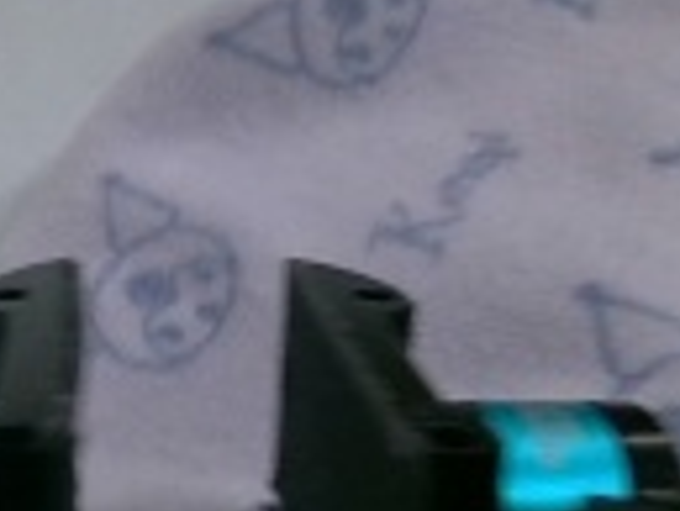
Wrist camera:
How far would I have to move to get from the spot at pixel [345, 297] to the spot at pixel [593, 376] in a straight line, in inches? 1.3 inches.
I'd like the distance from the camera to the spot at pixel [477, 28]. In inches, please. 6.5 inches.
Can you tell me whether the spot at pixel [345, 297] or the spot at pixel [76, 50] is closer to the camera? The spot at pixel [345, 297].
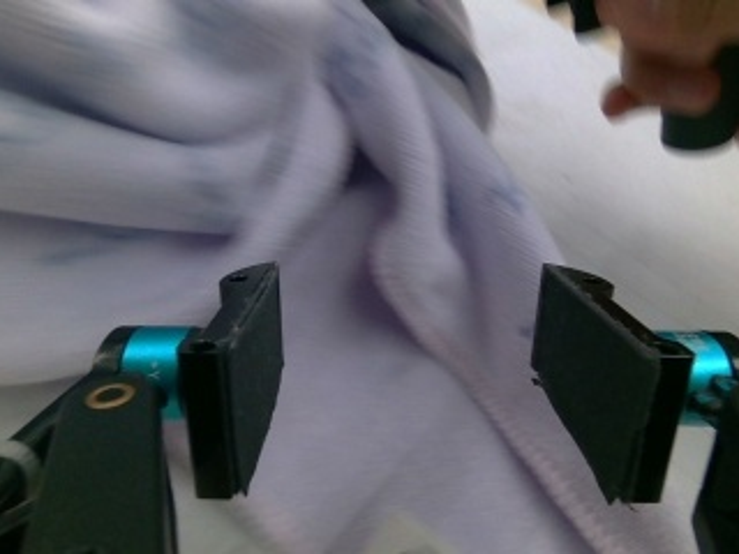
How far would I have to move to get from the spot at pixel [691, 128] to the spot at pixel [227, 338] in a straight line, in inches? 7.0 inches.
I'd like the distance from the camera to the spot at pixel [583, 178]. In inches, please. 9.9 inches.
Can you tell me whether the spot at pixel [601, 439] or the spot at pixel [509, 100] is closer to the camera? The spot at pixel [601, 439].
